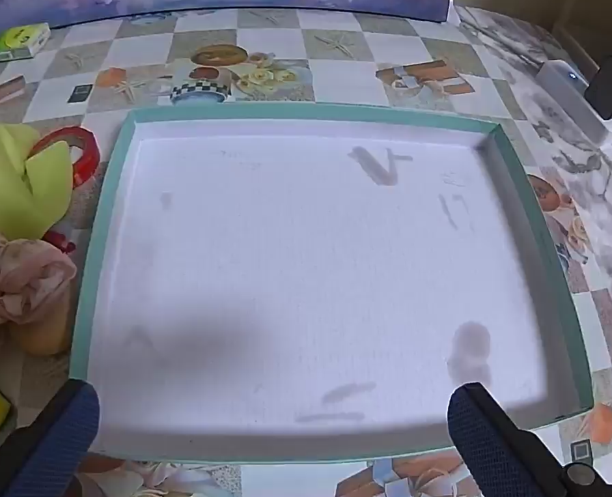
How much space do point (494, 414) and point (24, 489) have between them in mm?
102

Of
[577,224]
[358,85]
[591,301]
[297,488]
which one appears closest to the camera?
[297,488]

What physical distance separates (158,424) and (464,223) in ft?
0.796

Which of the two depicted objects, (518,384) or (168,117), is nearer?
(518,384)

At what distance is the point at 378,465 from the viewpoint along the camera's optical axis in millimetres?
205

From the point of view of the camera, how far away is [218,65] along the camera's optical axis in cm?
36.0

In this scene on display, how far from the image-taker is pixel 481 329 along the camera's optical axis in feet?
0.821

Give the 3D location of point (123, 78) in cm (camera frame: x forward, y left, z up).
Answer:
(34.5, 16.8, 16.2)

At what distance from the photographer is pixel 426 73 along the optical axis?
387mm

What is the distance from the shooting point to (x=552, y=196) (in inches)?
12.69

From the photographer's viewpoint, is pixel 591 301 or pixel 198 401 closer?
pixel 198 401

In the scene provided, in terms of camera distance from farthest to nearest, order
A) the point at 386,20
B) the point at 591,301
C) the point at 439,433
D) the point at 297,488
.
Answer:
the point at 386,20
the point at 591,301
the point at 439,433
the point at 297,488

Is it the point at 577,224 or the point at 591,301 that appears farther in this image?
the point at 577,224

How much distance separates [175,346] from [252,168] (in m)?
0.138

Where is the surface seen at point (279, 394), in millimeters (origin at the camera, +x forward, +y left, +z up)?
(218, 13, -79)

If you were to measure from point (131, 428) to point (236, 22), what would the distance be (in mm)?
402

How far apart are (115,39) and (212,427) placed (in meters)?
0.399

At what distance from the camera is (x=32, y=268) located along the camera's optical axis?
0.187 meters

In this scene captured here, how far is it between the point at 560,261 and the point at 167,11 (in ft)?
1.538

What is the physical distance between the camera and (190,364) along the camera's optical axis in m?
0.221

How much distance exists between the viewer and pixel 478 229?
291mm

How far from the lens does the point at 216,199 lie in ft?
0.915

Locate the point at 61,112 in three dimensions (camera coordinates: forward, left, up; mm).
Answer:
(318, 217, 125)
